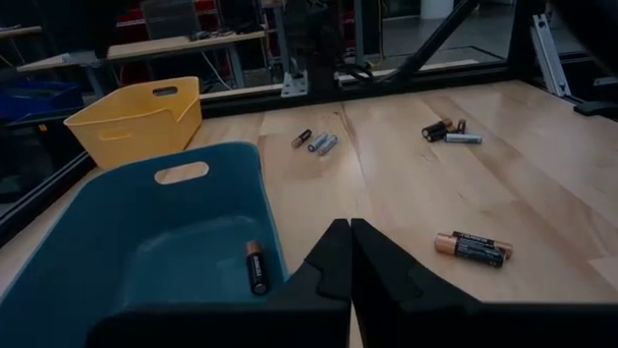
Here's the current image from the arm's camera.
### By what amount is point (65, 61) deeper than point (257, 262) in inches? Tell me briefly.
That's about 93.0 inches.

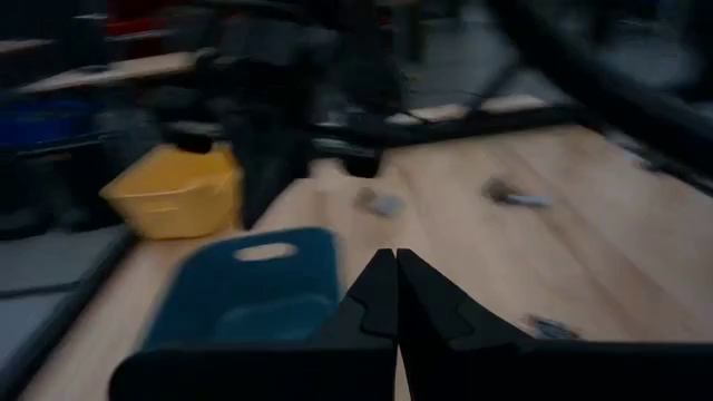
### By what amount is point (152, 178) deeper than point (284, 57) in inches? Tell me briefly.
That's about 11.0 inches.

